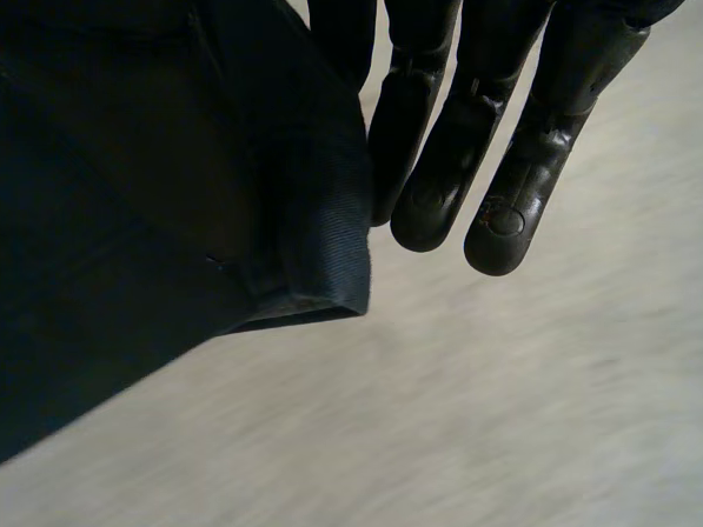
Of the point at 136,399 and the point at 685,474, the one with the larger depth is the point at 685,474.
The point at 68,441 and the point at 635,198 sit about 830 millimeters from each other.
distance from the point at 628,194 to the point at 637,432 is roughly 352 millimeters
From the camera's viewpoint, the closer of the point at 635,198 and the point at 68,441 is the point at 68,441.
